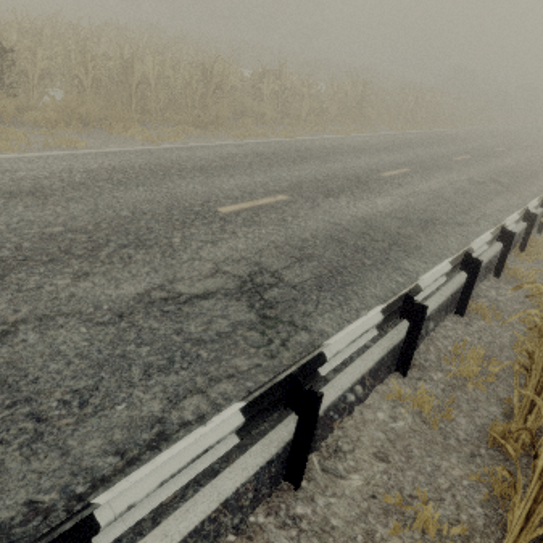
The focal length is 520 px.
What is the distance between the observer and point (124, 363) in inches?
189

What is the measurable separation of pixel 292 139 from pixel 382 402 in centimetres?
1160

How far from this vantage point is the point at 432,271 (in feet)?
19.0

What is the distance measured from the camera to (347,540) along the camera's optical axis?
3687mm

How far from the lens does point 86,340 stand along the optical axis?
4986 mm

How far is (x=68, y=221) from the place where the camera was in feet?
23.6

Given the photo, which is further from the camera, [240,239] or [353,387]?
[240,239]

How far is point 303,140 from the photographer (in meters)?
15.4

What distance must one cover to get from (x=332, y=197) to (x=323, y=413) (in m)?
6.29

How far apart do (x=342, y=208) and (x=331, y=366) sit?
578 centimetres

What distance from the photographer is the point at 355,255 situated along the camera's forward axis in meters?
7.82

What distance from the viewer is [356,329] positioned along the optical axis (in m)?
4.56

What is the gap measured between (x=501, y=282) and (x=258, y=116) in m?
11.6

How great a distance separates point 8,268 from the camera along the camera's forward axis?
19.3 ft

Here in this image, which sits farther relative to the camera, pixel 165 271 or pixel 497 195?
pixel 497 195

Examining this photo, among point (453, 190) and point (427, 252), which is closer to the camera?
point (427, 252)

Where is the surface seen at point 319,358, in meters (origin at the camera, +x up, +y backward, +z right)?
(-0.68, -4.10, 0.40)

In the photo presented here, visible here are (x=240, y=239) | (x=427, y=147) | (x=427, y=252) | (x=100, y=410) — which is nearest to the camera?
(x=100, y=410)

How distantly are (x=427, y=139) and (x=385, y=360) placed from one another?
17.2 metres

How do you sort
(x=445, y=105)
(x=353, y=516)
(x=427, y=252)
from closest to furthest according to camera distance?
(x=353, y=516)
(x=427, y=252)
(x=445, y=105)

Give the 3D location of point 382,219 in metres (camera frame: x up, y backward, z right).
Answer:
(0.99, -9.57, 2.14)

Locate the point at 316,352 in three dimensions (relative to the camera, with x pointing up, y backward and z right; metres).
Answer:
(-0.61, -3.98, 0.37)
